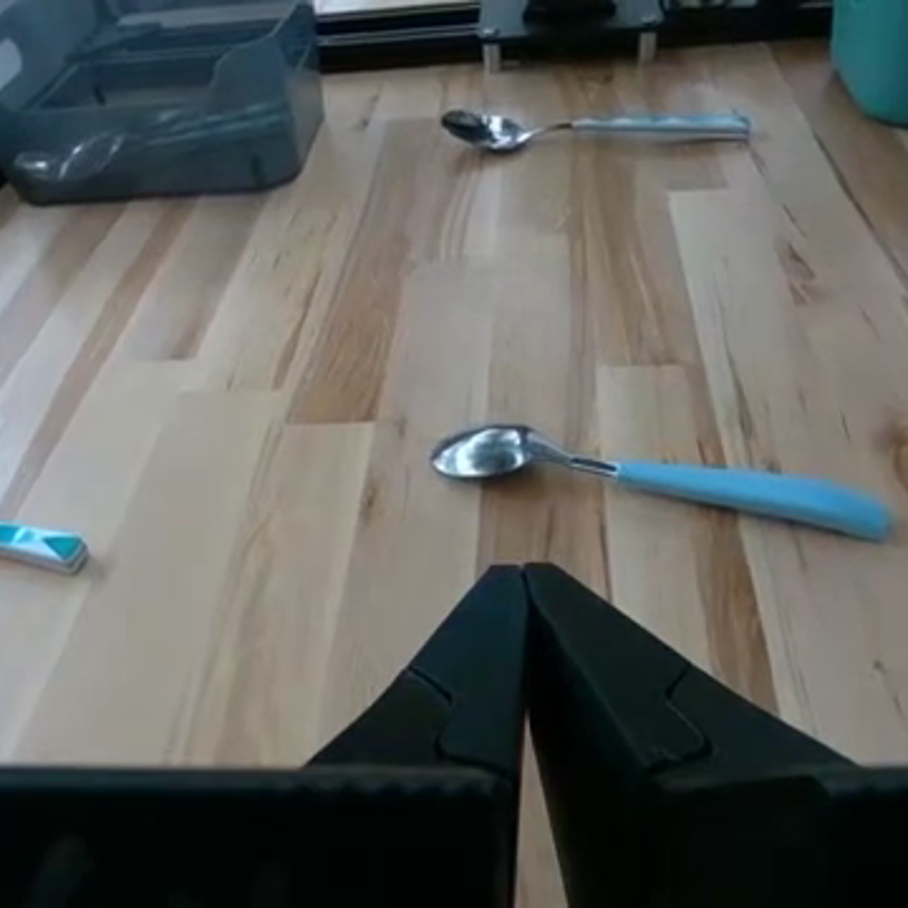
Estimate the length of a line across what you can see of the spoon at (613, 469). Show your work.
True span ≈ 15.3 cm
Edge pixels: (441, 444), (885, 510)
Span in pixels = sqrt((885 - 441)^2 + (510 - 444)^2) = 449 px
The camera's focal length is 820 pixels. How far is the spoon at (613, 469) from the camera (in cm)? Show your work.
Distance from the camera = focal length * true span / span in pixels = 820 * 15.3 / 449 = 27.9 cm
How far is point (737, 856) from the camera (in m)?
0.047
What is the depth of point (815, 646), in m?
0.240
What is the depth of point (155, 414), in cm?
34.4
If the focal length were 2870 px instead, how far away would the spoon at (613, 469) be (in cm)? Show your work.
Distance from the camera = focal length * true span / span in pixels = 2870 * 15.3 / 449 = 97.8 cm
